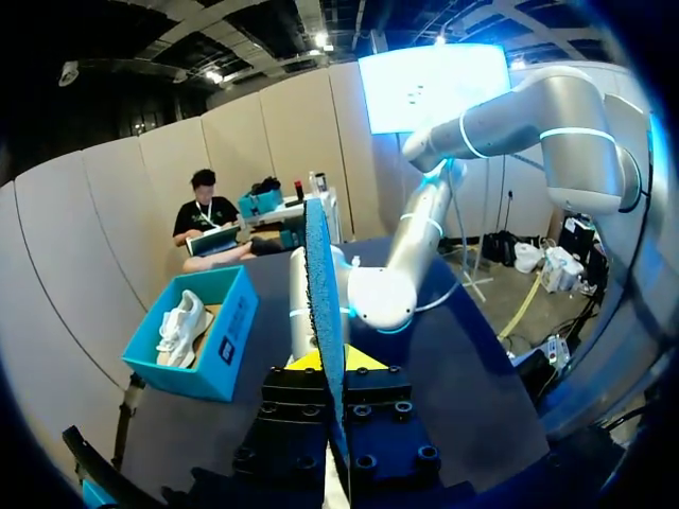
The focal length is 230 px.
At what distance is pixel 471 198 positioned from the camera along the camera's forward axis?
1.89 m

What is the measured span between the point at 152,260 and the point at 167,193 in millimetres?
697

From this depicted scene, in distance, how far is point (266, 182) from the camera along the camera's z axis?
1724 mm

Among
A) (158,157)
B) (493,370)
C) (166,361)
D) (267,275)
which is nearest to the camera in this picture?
(493,370)

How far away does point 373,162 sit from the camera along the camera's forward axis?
1817 mm

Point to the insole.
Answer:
[320, 296]

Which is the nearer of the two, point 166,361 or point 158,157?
point 166,361

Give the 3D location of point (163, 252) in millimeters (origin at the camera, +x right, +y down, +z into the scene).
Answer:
(-1784, -72, 1802)

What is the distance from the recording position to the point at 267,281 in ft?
2.59

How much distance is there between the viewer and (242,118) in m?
1.85

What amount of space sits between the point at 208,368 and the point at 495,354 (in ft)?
2.06

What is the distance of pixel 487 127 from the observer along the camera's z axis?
0.25 meters

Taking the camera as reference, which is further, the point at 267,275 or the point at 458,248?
the point at 458,248

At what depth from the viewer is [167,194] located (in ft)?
5.75

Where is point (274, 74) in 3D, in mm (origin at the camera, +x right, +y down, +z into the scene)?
(-1484, -4342, 3769)

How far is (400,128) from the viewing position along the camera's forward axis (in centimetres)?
133.7

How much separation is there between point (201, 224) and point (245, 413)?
1594 mm

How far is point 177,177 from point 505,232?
11.519 feet
